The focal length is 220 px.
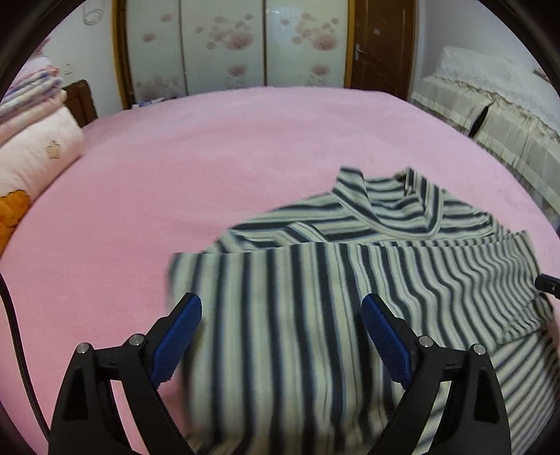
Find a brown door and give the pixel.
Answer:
(378, 42)

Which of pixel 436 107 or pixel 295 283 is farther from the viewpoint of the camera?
pixel 436 107

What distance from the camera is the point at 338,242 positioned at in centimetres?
16.5

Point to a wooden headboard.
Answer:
(82, 102)

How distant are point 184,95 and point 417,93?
1.960 meters

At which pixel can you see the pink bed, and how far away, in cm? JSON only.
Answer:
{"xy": [210, 158], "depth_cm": 31.2}

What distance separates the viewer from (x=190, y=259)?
16.4cm

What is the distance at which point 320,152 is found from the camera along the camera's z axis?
1.035 feet

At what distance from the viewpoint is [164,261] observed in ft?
0.565

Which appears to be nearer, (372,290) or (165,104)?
(372,290)

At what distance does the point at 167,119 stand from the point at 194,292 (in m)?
0.708

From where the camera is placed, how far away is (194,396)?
0.303 feet

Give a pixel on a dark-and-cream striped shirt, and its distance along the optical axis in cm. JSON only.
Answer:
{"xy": [350, 280], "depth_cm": 14.4}

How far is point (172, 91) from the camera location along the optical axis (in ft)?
4.526

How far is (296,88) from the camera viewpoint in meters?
0.946

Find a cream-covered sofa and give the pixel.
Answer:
(490,123)

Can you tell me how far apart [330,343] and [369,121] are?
0.559 meters

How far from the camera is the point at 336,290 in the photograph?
0.457 feet

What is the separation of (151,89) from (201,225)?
2.012m

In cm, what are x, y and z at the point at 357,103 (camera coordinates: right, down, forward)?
(30.9, -53.1, 69.2)

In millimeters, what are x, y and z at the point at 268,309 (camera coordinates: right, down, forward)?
(-6, 46, 132)

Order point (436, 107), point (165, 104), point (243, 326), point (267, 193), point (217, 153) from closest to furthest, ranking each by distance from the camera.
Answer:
point (243, 326), point (267, 193), point (217, 153), point (165, 104), point (436, 107)
